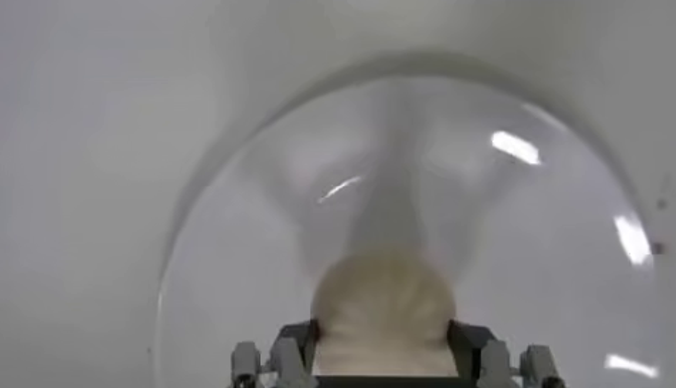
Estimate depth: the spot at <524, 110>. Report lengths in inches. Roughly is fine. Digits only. 11
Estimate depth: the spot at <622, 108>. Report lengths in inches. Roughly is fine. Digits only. 12
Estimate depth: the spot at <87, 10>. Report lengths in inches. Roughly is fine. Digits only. 11
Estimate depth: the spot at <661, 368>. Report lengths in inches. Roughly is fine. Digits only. 12
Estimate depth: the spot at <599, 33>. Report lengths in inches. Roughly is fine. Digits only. 12
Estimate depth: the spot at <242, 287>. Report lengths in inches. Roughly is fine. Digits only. 11
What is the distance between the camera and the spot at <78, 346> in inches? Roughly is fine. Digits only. 12
